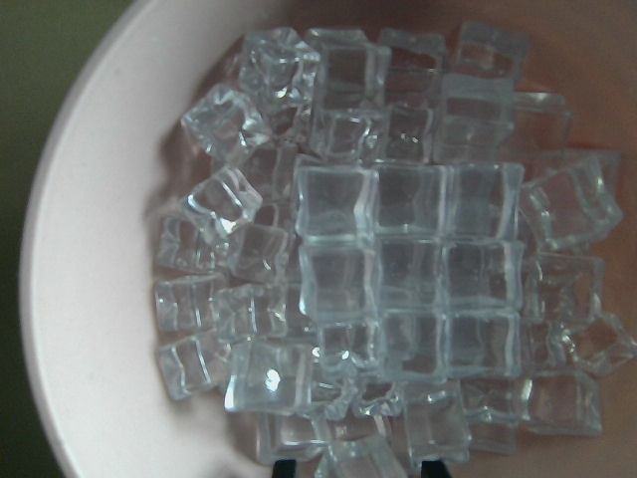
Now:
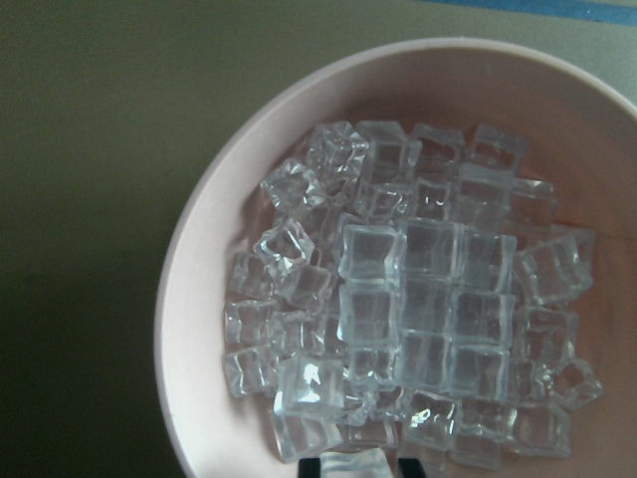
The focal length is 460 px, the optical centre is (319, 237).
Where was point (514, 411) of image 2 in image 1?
[528, 383]
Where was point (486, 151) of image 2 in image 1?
[475, 55]
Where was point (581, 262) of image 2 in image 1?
[606, 191]
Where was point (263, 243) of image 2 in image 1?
[190, 199]
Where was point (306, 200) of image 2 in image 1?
[244, 140]
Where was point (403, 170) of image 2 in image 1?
[371, 93]
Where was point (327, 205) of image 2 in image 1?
[275, 145]
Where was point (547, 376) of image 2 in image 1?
[567, 338]
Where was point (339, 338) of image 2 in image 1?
[303, 312]
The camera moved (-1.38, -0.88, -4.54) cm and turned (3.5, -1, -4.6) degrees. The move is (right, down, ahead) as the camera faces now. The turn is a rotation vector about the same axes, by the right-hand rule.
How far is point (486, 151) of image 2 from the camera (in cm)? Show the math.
Match in image 1: (475, 55)
Lens distortion: small
Without the rotation = (475, 55) rotated by (-3.5, 1, 4.6) degrees = (493, 99)
Disparity in y = 99 − 151 = -52 px
Pixels from centre = 99 − 237 = -138 px
Depth = (focal length × move down − pixels from centre × move ahead) ÷ disparity = (460 × (-0.88) − (-138) × (-4.54)) ÷ (-52) = (-404.8 − 626.52) ÷ (-52) = -1031.32 ÷ (-52) = 19.8 cm
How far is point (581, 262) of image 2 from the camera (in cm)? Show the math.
Match in image 1: (606, 191)
Lens distortion: small
Without the rotation = (606, 191) rotated by (-3.5, 1, 4.6) degrees = (618, 243)
Disparity in x = 618 − 581 = 37 px
Pixels from centre = 618 − 319 = 299 px
Depth = (focal length × move right − pixels from centre × move ahead) ÷ disparity = (460 × (-1.38) − 299 × (-4.54)) ÷ 37 = (-634.8 − (-1357.46)) ÷ 37 = 722.66 ÷ 37 = 19.5 cm
